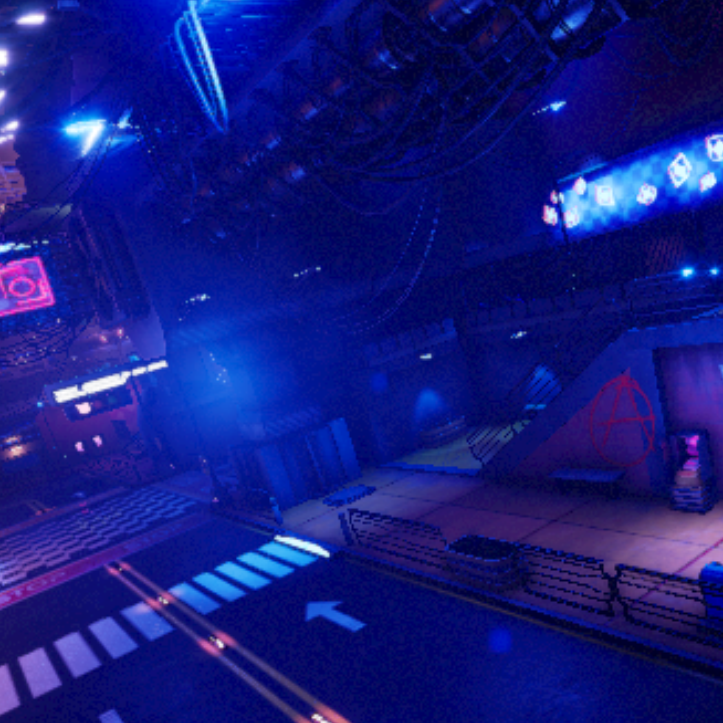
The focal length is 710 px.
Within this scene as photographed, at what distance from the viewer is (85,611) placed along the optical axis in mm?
23946

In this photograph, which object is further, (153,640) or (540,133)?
(540,133)

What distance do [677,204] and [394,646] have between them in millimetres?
23687

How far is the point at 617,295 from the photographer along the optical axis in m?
26.2

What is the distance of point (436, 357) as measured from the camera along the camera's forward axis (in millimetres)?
33348

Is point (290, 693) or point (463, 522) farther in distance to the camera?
point (463, 522)

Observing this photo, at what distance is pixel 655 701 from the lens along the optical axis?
34.2 ft

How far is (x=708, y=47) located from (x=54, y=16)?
22191mm

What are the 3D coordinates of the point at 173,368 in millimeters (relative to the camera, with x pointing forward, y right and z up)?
(32492, -8099, -610)

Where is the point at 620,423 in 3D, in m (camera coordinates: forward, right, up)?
(19.19, 7.26, -1.79)

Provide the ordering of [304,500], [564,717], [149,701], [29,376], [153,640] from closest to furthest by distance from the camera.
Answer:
[564,717], [149,701], [153,640], [304,500], [29,376]

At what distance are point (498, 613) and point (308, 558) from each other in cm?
903

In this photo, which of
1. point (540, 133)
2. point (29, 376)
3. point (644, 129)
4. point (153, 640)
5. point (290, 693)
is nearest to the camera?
point (290, 693)

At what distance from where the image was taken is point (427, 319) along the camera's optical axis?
117ft

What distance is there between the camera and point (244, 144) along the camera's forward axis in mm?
19804

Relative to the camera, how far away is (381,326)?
1267 inches

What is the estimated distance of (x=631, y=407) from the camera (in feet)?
61.5

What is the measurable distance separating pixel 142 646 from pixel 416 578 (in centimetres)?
797

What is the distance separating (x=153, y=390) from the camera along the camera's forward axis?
49824mm

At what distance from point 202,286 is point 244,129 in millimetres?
8419

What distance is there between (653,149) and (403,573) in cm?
2193

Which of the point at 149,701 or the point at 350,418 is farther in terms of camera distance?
the point at 350,418

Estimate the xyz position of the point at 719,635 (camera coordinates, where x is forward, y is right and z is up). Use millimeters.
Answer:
(11316, 6345, -4833)
